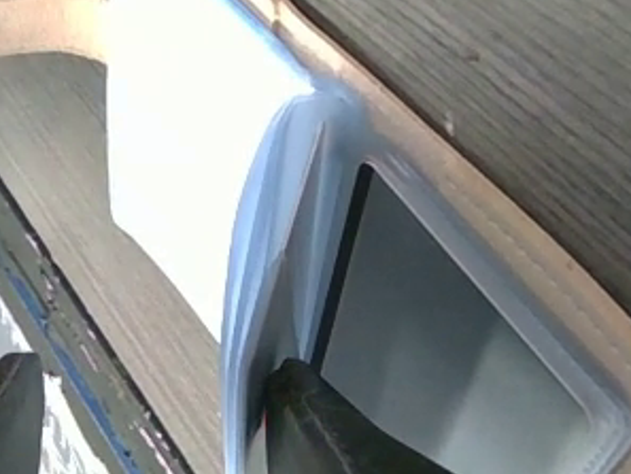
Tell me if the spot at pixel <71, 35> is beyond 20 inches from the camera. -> Nope
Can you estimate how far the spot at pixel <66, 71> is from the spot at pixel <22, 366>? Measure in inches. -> The vector from the spot at pixel <22, 366> to the spot at pixel <66, 71> has a length of 6.5 inches.
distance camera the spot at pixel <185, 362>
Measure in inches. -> The camera is separated from the spot at pixel <185, 362> by 11.3 inches.
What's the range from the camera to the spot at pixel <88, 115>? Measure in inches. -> Looking through the camera, the spot at pixel <88, 115> is about 10.9 inches away.
